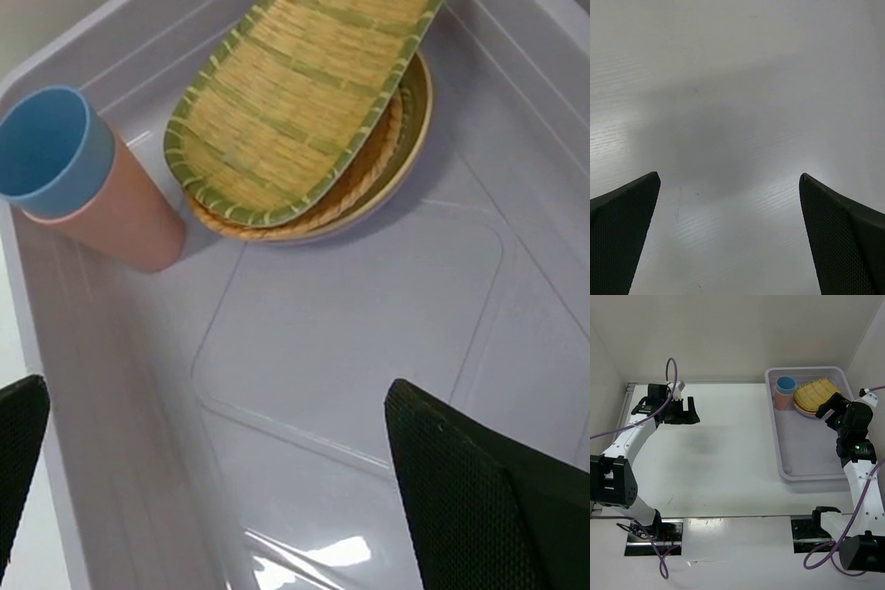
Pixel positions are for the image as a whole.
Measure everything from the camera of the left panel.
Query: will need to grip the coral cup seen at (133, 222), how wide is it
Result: roughly 3.1 inches
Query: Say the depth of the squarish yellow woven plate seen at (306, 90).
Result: I'd say 17.4 inches.
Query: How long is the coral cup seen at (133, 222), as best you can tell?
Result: Around 6.4 inches long.
